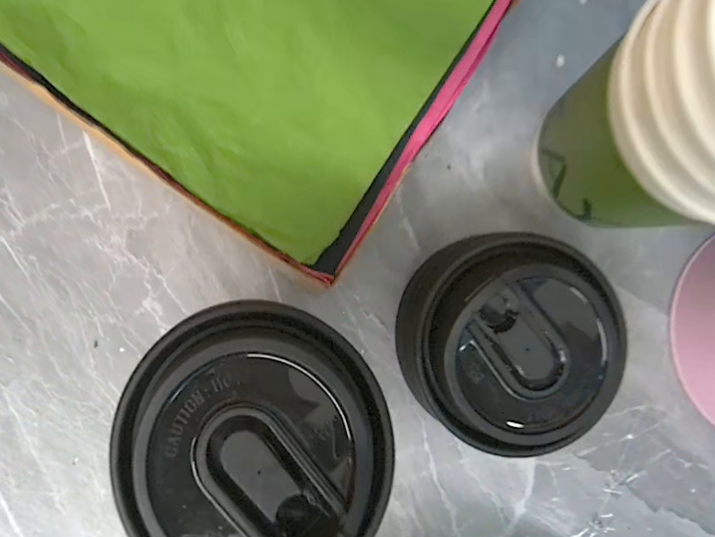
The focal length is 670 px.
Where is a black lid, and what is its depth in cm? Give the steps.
Pixel: (250, 458)
Edges: (129, 382), (373, 532)
Size in the image = √((373 − 129)² + (532 − 382)²) = 286 px
True size ≈ 8.5 cm
Distance = focal length × true size ÷ size in the image = 670 × 8.5 ÷ 286 = 19.9 cm
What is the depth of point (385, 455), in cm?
20.4
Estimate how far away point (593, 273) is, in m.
0.276
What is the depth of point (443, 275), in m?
0.282
